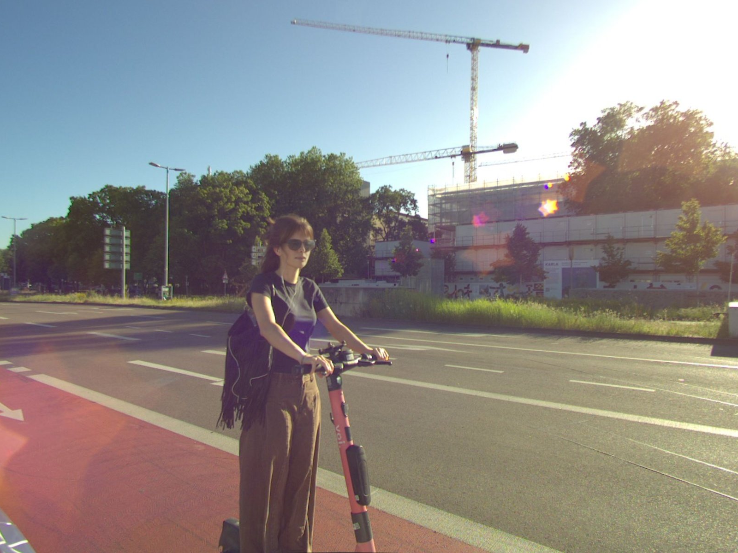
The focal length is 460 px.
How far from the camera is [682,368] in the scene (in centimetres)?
737

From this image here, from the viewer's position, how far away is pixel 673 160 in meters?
51.5

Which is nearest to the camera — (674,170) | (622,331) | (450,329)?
(622,331)

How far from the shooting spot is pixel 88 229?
77.0 meters

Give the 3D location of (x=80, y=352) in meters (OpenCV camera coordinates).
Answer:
(-6.24, 1.61, 9.65)

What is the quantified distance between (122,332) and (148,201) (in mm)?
68748

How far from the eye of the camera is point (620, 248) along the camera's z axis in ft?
138

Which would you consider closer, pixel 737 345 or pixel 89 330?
pixel 737 345

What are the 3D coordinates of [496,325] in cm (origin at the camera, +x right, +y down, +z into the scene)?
(361, 136, 1332)

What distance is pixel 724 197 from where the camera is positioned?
47.0 meters

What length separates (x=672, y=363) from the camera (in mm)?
7899

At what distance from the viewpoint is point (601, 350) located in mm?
9360

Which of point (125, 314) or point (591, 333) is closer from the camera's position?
point (591, 333)

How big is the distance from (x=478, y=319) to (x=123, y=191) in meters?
74.3

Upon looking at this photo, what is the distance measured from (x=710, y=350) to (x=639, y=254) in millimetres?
39471

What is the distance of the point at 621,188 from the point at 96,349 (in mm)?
56984

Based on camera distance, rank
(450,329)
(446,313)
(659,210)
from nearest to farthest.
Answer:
(450,329) < (446,313) < (659,210)

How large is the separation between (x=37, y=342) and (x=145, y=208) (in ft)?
231

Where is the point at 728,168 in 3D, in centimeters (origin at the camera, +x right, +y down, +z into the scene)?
(3683, -1079, 4922)

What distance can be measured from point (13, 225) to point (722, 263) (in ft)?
216

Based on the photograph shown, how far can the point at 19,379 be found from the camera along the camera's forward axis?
276 inches

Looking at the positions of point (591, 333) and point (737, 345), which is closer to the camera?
point (737, 345)

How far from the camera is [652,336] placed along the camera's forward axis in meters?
11.0
